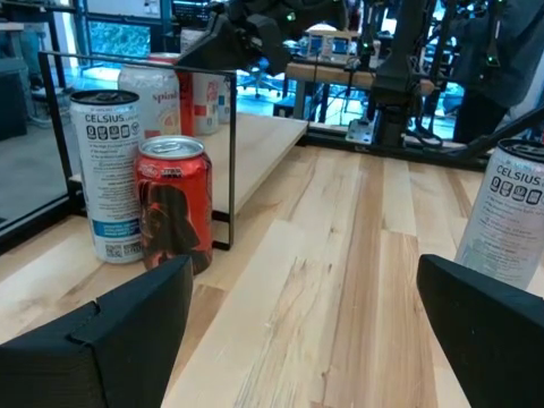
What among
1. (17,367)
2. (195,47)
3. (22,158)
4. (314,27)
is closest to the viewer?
(17,367)

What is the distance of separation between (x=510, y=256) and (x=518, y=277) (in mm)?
22

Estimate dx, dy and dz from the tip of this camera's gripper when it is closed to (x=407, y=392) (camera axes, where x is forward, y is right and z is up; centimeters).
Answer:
(15.8, 9.0, -11.9)

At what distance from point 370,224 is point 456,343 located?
16.03 inches

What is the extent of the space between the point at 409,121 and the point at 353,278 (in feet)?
1.41

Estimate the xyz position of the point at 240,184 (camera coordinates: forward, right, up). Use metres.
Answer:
(0.456, -0.039, 0.024)

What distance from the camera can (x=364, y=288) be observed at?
1.215 feet

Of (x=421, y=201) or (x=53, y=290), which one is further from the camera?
(x=421, y=201)

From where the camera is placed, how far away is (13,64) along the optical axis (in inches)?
124.60

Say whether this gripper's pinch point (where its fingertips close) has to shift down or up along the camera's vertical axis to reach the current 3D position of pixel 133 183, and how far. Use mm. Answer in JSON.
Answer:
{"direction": "up", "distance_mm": 39}

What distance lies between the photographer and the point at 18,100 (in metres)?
3.03

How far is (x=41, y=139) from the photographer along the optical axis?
10.148 feet

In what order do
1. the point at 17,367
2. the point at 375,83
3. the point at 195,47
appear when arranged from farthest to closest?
the point at 375,83 → the point at 195,47 → the point at 17,367

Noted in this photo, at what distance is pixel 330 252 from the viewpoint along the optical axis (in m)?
0.42

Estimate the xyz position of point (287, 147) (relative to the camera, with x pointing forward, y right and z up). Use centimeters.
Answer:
(60.3, 2.5, 9.1)

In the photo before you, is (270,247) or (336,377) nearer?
(336,377)

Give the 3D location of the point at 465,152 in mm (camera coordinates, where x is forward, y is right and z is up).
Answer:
(733, 387, 103)

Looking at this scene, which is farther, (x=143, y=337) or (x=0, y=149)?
(x=0, y=149)

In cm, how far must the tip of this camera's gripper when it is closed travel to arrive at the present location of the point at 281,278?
27.0

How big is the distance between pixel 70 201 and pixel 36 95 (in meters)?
3.78

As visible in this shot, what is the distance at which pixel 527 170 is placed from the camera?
0.25 metres

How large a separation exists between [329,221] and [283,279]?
14.1 cm

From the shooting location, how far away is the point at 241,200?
1.408ft

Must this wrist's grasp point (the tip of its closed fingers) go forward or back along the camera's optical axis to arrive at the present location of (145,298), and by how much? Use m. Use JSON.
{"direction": "back", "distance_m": 0.034}

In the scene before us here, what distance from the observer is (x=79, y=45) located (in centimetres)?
356.8

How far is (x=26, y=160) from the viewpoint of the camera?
2.64 metres
